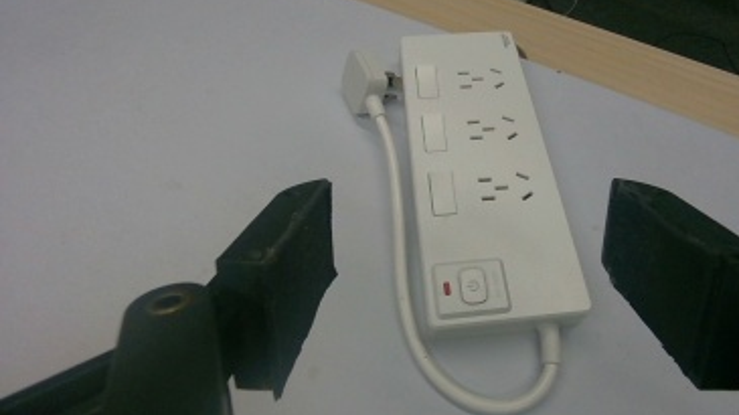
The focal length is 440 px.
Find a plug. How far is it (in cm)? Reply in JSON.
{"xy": [365, 75], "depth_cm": 29.2}
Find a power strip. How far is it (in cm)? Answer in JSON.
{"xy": [499, 270], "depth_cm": 23.3}
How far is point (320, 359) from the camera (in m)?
0.232
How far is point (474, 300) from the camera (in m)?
0.223
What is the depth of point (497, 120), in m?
0.289
